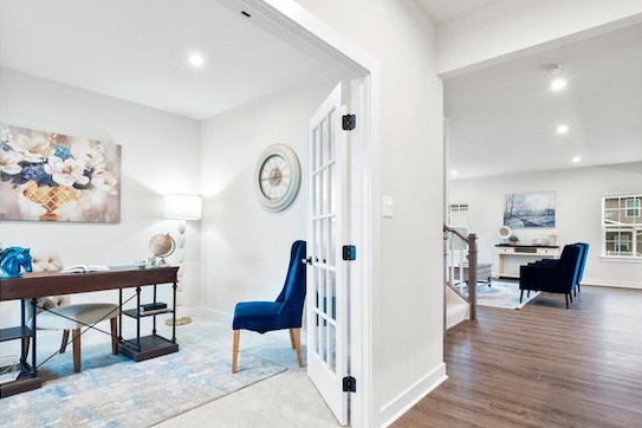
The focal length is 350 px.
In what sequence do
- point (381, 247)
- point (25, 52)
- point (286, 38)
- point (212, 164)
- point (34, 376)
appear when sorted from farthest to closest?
point (212, 164)
point (25, 52)
point (34, 376)
point (381, 247)
point (286, 38)

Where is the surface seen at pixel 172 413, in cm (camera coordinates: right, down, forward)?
(-89, 120, 212)

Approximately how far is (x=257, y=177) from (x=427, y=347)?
260cm

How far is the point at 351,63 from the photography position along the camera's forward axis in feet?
6.02

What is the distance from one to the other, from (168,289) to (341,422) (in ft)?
10.8

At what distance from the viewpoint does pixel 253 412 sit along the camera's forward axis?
2.11m

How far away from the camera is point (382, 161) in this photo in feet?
6.55

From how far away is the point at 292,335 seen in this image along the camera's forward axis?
9.55 feet

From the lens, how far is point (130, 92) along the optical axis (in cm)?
404

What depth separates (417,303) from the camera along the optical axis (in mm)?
2288

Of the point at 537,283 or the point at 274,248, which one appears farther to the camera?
the point at 537,283

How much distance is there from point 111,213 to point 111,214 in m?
0.01

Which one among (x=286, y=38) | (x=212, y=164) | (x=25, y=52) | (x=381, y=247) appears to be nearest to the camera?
(x=286, y=38)

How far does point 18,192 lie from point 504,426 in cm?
444

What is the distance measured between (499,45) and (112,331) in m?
3.79

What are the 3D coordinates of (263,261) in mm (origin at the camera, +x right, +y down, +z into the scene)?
(-641, 542, 3964)

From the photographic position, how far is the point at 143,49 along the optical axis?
3102 millimetres

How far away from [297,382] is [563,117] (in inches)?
180

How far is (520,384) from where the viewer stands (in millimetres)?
2423

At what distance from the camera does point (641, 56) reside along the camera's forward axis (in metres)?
2.89

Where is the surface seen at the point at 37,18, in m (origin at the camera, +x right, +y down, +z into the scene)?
(-2.01, -1.39, 2.66)

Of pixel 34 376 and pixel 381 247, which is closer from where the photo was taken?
pixel 381 247

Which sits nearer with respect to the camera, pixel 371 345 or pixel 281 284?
pixel 371 345
